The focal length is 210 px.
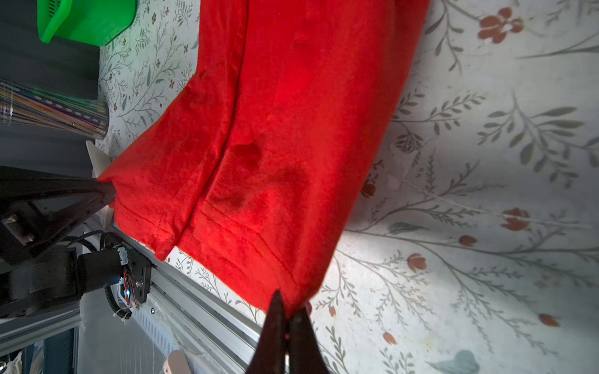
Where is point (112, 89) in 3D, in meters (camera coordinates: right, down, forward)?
(-0.393, -0.194, 0.466)

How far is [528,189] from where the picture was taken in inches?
4.51

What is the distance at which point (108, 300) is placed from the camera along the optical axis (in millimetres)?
424

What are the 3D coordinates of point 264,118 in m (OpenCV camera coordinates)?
(-0.025, -0.059, 0.207)

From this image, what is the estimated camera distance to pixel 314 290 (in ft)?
0.310

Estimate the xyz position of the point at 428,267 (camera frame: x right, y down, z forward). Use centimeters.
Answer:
(9.2, 5.3, 14.0)

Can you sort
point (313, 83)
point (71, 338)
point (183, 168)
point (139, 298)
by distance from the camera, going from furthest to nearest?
point (71, 338) → point (139, 298) → point (183, 168) → point (313, 83)

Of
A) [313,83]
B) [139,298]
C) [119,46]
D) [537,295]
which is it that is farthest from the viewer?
[119,46]

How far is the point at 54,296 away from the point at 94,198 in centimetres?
23.4

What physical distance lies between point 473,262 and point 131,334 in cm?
54.0

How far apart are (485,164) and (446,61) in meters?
0.066

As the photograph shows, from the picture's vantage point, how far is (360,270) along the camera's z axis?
16.5 centimetres

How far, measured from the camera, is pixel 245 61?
0.749 ft

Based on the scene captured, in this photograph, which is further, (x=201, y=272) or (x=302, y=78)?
(x=201, y=272)

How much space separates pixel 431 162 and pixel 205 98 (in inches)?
9.20

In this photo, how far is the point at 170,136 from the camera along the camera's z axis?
0.245 metres

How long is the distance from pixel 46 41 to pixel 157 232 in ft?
1.605

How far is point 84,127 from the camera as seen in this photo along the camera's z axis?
45.1 centimetres

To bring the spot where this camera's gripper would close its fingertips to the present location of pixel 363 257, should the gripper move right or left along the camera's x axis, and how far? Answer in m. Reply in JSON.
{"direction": "right", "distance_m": 0.058}

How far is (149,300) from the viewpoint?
1.158 feet

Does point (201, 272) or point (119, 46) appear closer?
point (201, 272)

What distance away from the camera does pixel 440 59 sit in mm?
137

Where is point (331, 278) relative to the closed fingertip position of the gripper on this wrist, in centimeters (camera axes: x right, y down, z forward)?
(3.6, 2.6, 8.3)

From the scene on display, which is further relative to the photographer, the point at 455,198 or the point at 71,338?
the point at 71,338

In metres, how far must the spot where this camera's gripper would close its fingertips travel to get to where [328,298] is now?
0.101

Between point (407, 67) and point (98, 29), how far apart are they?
1.870 feet

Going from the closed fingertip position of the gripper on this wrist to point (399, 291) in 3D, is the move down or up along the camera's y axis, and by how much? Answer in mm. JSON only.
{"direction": "down", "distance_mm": 22}
